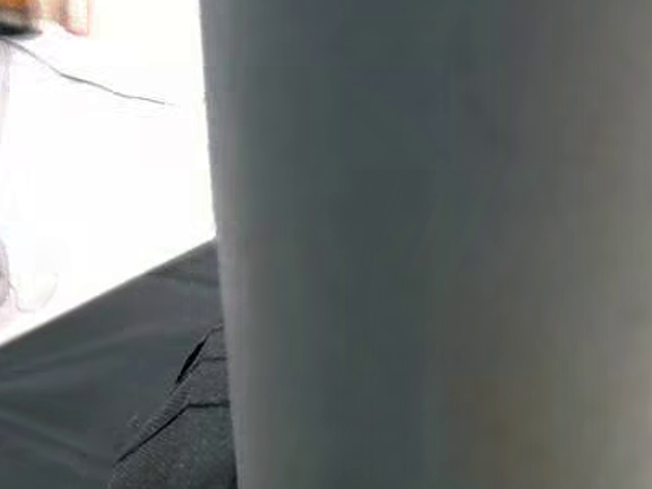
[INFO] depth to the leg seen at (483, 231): 0.047m
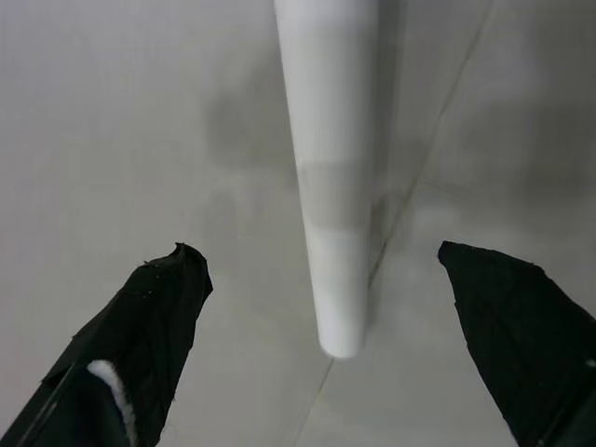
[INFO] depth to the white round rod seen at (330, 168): 0.113m
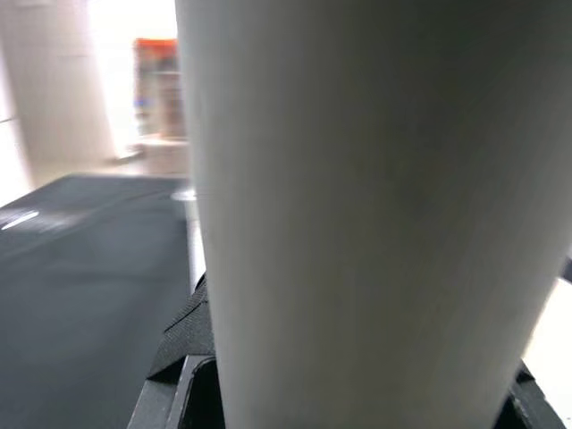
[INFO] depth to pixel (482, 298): 0.048m
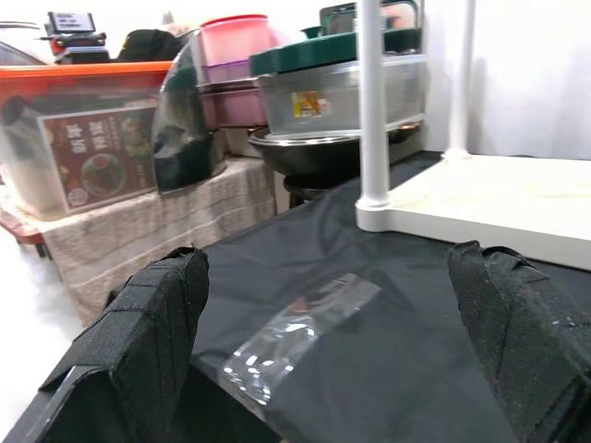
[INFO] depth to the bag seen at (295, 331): 0.334m
